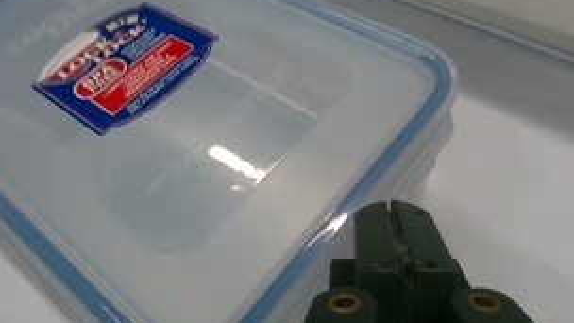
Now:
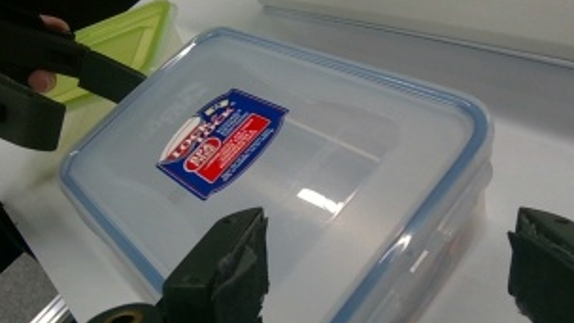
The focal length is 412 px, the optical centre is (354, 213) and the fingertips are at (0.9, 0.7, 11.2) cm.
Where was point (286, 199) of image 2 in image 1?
[201, 151]
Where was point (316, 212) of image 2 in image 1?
[235, 175]
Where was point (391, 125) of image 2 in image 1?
[342, 69]
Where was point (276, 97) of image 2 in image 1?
[202, 20]
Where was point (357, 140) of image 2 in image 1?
[297, 87]
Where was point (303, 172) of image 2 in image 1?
[224, 120]
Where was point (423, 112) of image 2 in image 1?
[378, 60]
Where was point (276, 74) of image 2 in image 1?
out of view
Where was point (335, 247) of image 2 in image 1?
[256, 222]
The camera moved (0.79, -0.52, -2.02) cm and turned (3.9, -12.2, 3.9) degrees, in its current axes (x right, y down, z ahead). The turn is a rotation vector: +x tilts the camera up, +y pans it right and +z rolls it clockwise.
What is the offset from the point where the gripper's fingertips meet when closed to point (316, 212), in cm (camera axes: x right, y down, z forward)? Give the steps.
Same point in image 1: (235, 175)
Lens distortion: small
With the camera's turn undone = (235, 175) rotated by (-3.9, 12.2, -3.9) degrees = (325, 209)
Shift in x = 325 − 316 = 9 px, too small to triangulate
Estimated depth ≈ 13.9 cm
Right of the camera = (x − centre x) × depth / focal length = (316 − 354) × 13.9 / 412 = -1.3 cm
Down from the camera = (y − centre y) × depth / focal length = (212 − 213) × 13.9 / 412 = 0.0 cm
Offset = (right, down, depth) − fingertips = (-1.3, 0.0, 13.9) − (0.9, 0.7, 11.2) = (-2.2, -0.7, 2.7) cm
Would the fingertips close on that exact spot? no
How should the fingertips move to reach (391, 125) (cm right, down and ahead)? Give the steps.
Same point in image 1: (342, 69)
Lens distortion: small
With the camera's turn undone = (342, 69) rotated by (-3.9, 12.2, -3.9) degrees = (421, 96)
Shift in x = 421 − 391 = 30 px
Pixels from centre = 421 − 354 = 67 px
Depth = (focal length × move right − pixels from centre × move ahead) / shift = (412 × 0.79 − 67 × (-2.02)) / 30 = (325.48 − (-135.34)) / 30 = 460.82 / 30 = 15.4 cm
Right of the camera = (x − centre x) × depth / focal length = (391 − 354) × 15.4 / 412 = 1.4 cm
Down from the camera = (y − centre y) × depth / focal length = (125 − 213) × 15.4 / 412 = -3.3 cm
Offset = (right, down, depth) − fingertips = (1.4, -3.3, 15.4) − (0.9, 0.7, 11.2) = (0.5, -4.0, 4.2) cm
Would the fingertips close on that exact spot? no
